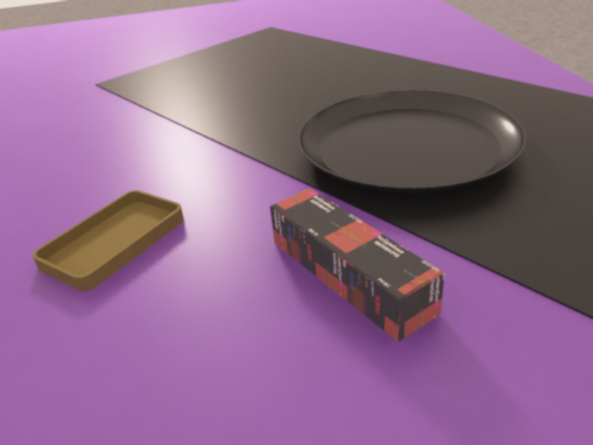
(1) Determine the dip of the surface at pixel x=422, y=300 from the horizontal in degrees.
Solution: 90
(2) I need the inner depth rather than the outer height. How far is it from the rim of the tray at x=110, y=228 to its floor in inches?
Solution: 0.3
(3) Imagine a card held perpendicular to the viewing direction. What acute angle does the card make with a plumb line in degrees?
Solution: 34
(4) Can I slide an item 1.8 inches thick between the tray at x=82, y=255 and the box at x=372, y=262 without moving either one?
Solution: yep
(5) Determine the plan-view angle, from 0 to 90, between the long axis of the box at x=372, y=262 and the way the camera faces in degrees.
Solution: 33
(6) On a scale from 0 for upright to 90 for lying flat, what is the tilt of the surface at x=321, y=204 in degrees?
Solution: 90
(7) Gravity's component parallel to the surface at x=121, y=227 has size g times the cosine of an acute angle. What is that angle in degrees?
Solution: 90
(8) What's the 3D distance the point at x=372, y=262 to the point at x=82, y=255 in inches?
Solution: 7.1
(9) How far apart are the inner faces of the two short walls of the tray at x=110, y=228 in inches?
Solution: 3.1
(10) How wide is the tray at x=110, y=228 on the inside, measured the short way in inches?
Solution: 1.8
